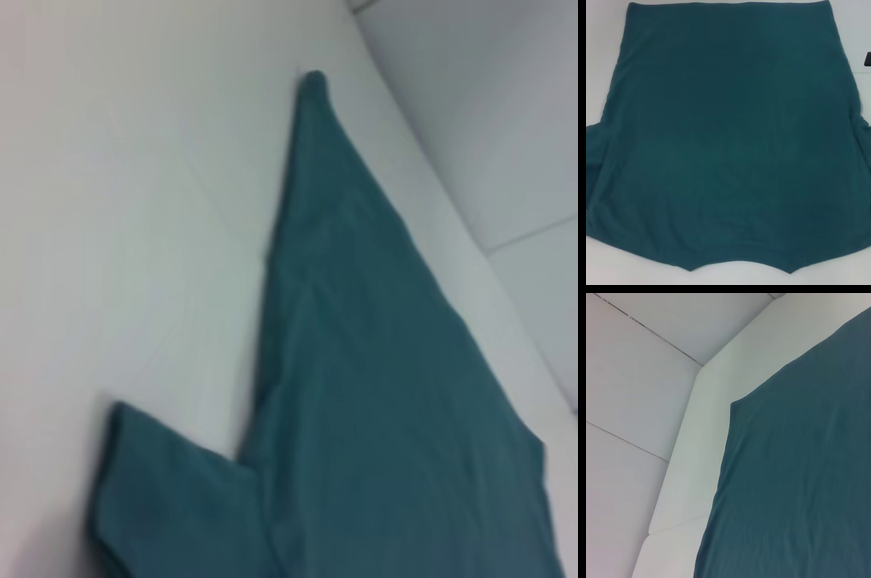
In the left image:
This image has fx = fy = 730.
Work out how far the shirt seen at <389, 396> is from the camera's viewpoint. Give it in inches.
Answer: 20.3 inches.
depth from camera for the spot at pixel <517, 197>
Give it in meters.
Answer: 1.007 meters.
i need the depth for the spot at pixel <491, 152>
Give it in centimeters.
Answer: 96.9 centimeters.
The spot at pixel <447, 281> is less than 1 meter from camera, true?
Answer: Yes.
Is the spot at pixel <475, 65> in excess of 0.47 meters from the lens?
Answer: Yes.
